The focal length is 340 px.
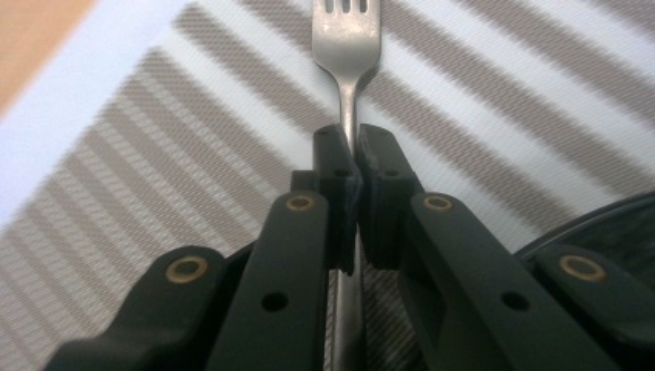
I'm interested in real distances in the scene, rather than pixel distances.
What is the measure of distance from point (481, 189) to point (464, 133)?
0.02 m

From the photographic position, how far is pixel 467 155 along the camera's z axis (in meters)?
0.11

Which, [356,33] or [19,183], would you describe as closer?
[356,33]

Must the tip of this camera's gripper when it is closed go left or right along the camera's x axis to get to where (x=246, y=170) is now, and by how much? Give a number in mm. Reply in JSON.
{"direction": "left", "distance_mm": 34}

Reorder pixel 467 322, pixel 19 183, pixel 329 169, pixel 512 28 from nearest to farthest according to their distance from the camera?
pixel 467 322 → pixel 329 169 → pixel 512 28 → pixel 19 183

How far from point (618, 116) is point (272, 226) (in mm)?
109

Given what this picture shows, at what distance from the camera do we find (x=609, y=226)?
0.241 feet

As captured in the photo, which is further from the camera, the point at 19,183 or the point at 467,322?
the point at 19,183

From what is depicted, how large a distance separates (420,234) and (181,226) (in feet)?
0.29

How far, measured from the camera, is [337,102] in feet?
0.37

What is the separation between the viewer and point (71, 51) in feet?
0.45

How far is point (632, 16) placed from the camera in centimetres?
10.4

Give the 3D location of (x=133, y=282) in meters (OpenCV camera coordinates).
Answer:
(-0.071, 0.035, 0.122)

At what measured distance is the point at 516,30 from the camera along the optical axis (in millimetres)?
109

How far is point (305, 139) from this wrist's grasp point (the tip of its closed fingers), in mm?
19

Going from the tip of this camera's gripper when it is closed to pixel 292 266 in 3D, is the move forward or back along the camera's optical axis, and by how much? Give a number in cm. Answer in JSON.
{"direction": "back", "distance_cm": 4.7}

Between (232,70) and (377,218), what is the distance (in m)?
0.08

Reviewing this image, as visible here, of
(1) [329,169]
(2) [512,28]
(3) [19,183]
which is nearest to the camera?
(1) [329,169]

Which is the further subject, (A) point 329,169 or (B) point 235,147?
(B) point 235,147

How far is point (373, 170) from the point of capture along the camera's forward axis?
0.09 m

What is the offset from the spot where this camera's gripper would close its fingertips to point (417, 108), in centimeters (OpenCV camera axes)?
(2.5, -2.1, 0.4)

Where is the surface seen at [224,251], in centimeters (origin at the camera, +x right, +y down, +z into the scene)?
(-3.6, 2.3, 11.7)

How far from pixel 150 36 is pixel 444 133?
11.9cm

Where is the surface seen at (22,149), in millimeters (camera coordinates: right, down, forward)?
(-126, -15, 137)

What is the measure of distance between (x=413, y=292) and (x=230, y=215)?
69 mm

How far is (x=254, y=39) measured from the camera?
12.5 centimetres

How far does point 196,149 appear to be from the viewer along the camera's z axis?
12.4cm
